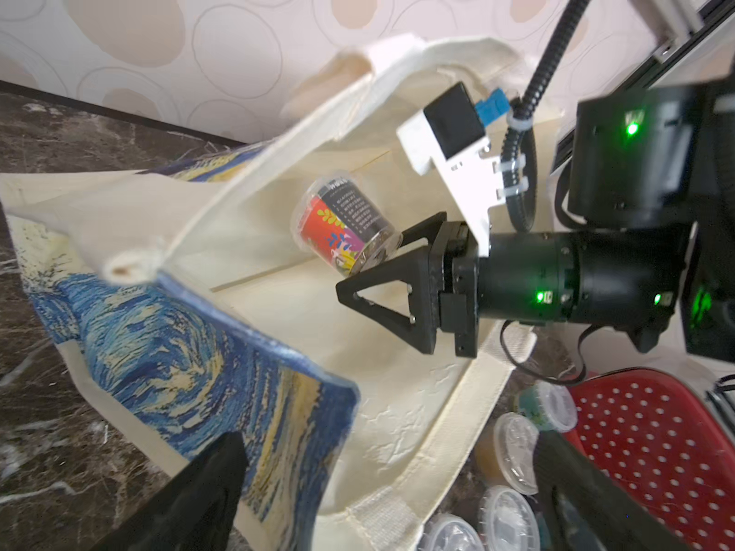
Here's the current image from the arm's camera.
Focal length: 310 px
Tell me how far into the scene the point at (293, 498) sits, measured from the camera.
117 mm
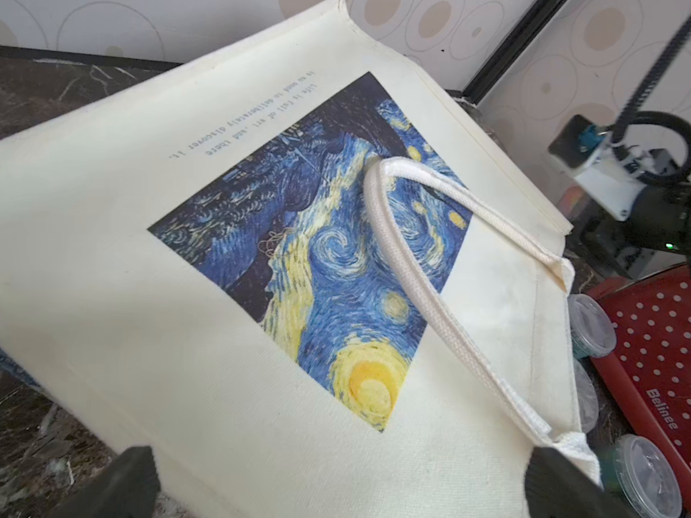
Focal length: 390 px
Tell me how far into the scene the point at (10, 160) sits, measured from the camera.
167 mm
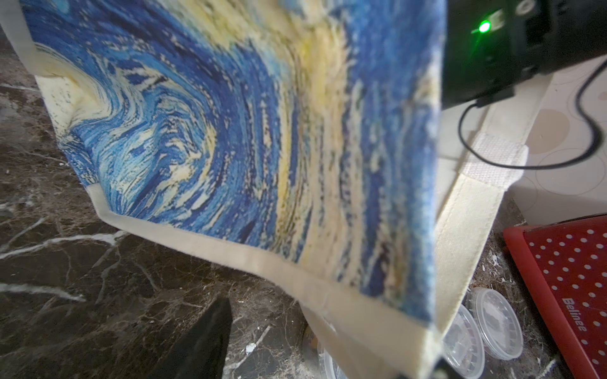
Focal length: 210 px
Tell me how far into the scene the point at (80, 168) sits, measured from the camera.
202 mm
